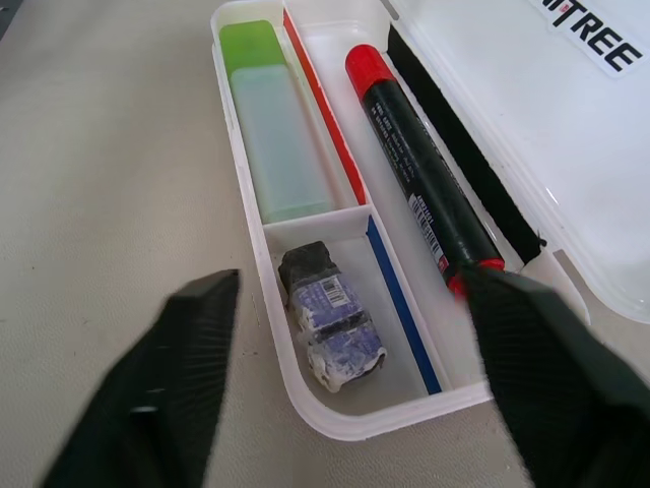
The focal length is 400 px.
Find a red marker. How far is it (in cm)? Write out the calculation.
Location: (421, 188)
Endpoints: (395, 175), (439, 152)
Span in pixels = √((439 - 395)² + (175 - 152)²) = 50 px
Physical span ≈ 1.7 cm
Depth = focal length × physical span / span in pixels = 400 × 1.7 / 50 = 13.6 cm
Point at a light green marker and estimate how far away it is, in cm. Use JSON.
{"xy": [273, 128], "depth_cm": 15.5}
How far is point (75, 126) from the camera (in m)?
0.175
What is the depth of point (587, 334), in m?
0.067
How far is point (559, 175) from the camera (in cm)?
12.4
